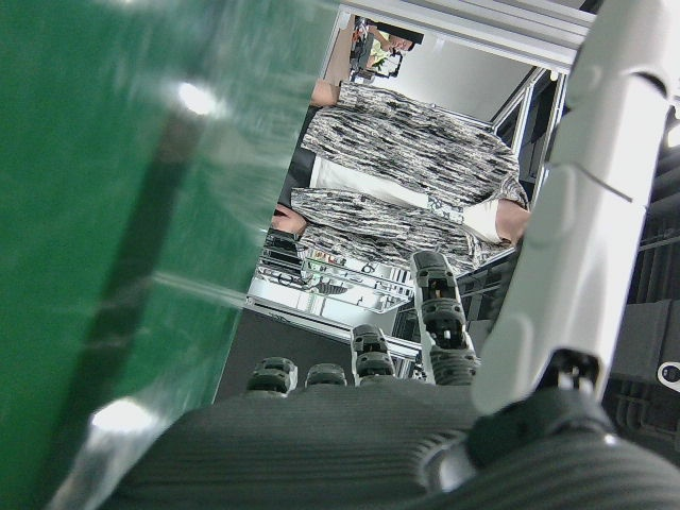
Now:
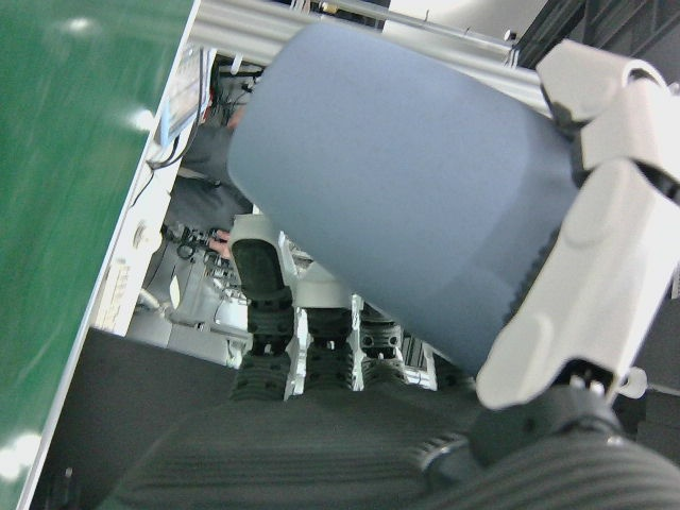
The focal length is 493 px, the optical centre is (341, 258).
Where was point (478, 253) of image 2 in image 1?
out of view
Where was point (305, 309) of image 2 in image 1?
hidden
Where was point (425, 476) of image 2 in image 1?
on the gripper
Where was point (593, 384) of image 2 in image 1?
on the gripper
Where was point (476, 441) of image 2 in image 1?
on the gripper
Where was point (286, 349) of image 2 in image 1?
hidden
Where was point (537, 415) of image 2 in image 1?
on the gripper
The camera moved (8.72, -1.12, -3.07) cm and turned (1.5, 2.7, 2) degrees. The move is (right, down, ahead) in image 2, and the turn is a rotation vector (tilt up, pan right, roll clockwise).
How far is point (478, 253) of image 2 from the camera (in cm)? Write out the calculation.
In image 1: out of view, so can't triangulate
Depth by eye ≈ 9.8 cm
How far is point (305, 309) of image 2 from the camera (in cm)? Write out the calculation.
In image 1: hidden, so can't triangulate
Depth by eye ≈ 19.2 cm
